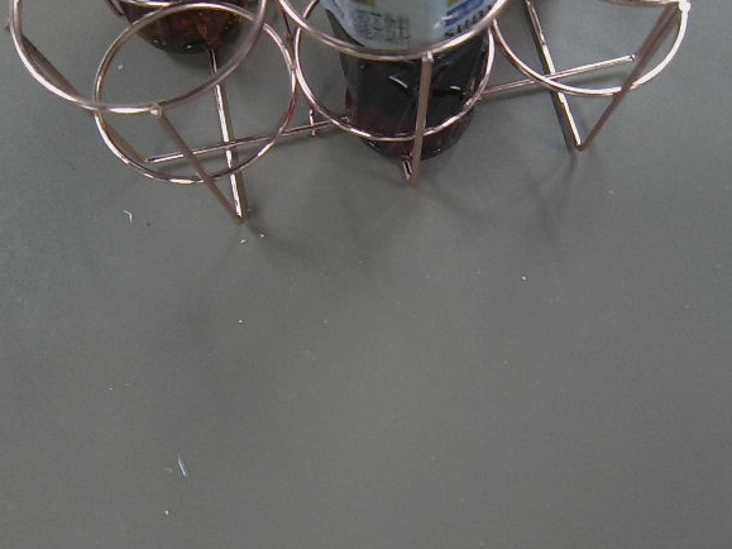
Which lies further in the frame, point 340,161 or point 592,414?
point 340,161

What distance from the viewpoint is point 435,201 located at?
0.304 meters

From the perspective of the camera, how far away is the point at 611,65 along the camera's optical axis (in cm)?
31.7

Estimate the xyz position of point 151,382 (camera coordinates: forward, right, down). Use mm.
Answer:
(288, -105, 53)

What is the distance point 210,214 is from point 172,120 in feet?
0.193

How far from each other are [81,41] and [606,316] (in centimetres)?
32.0

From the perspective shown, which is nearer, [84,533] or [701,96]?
[84,533]

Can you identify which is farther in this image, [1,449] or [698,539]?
[1,449]

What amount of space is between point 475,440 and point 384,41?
0.181 metres

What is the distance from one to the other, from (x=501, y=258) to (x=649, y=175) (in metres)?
0.090

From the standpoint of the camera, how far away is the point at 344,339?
28.9 centimetres

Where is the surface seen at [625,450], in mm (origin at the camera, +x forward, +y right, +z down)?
(272, 122, 83)

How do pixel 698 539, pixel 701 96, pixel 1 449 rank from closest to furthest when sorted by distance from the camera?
pixel 698 539
pixel 1 449
pixel 701 96

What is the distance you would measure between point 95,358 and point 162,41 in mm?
170

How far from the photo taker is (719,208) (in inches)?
11.69

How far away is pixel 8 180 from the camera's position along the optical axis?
12.41 inches

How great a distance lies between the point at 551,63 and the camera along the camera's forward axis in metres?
0.318

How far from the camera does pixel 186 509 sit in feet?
0.898

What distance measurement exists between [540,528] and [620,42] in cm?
25.8

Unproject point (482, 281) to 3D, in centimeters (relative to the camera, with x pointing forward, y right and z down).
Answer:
(29.3, 5.8, 0.4)

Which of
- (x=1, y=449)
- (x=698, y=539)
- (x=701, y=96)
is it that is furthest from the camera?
(x=701, y=96)

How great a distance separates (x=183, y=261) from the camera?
0.988ft

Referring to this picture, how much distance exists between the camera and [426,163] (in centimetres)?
30.9
